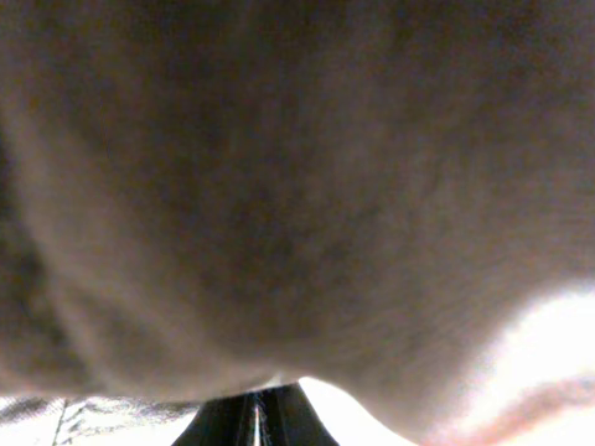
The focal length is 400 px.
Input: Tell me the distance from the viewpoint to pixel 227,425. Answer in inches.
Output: I'd say 2.3 inches.
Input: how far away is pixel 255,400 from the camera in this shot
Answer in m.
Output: Approximately 0.072 meters.
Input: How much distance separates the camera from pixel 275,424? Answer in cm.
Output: Pixel 275,424 sits about 6.0 centimeters away.
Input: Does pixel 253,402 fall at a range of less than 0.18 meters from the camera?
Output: Yes
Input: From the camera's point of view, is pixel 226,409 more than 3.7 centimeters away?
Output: Yes
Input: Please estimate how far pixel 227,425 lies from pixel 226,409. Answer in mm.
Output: Estimated: 4 millimeters.
